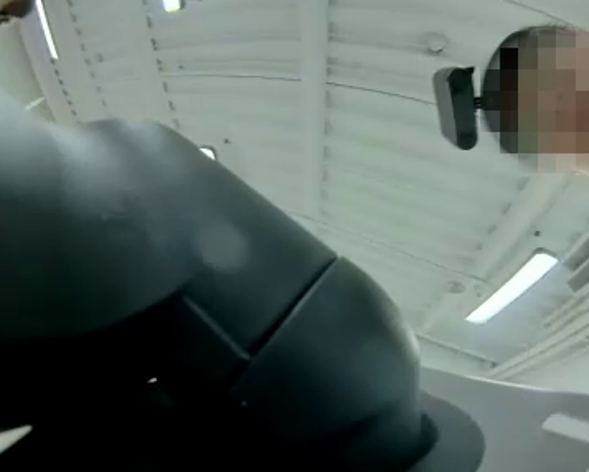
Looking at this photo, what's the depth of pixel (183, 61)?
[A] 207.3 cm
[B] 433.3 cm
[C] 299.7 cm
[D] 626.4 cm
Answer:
A
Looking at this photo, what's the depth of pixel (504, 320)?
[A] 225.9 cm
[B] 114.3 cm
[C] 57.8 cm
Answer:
A
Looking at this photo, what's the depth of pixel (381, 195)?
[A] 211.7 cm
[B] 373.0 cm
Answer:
A
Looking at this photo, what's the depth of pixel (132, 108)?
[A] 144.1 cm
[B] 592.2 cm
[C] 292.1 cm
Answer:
C
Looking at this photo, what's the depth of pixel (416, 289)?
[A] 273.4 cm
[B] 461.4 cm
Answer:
A
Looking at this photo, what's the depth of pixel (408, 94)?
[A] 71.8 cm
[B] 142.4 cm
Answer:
B
